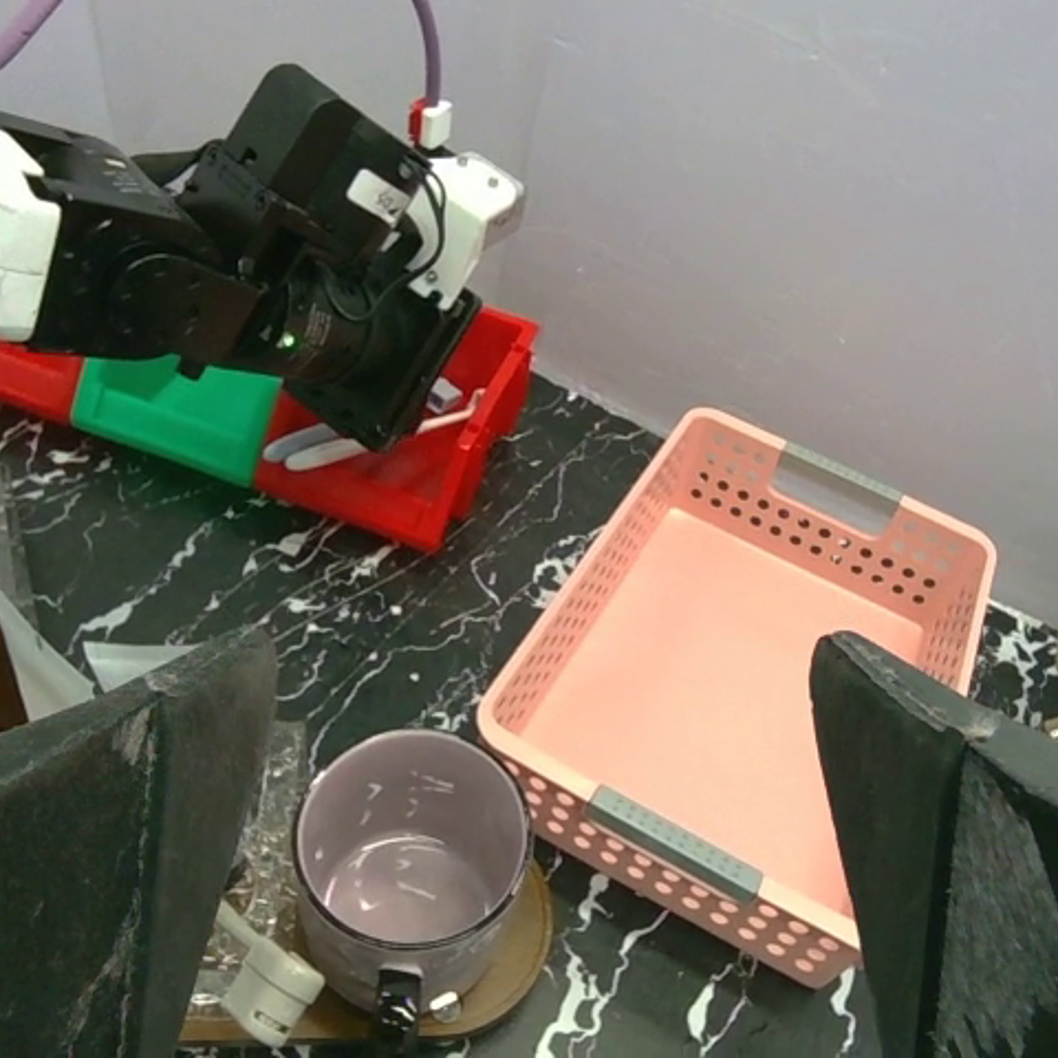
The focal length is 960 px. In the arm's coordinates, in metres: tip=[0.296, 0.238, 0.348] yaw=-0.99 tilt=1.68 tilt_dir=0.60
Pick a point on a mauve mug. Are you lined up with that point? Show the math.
Mauve mug: pixel (413, 838)
Spot straight below the gripper: below the picture
Error right in the picture ≈ -0.021 m
Error up in the picture ≈ 0.119 m
Picture right, in the arm's axes = (cos(yaw), sin(yaw)) = (cos(-0.99), sin(-0.99)) = (0.549, -0.836)
Picture up, in the arm's axes = (-sin(yaw), cos(yaw)) = (0.836, 0.549)
Move = error right × picture right + error up × picture up = -0.021 × (0.549, -0.836) + 0.119 × (0.836, 0.549) = (0.088, 0.083) m
Target = tip + move = (0.296, 0.238) + (0.088, 0.083) = (0.384, 0.321) m
Distance to move = √(0.088² + 0.083²) = 0.121 m
Lined up (within 0.02 m)? 0.121 ≥ 0.02, so no
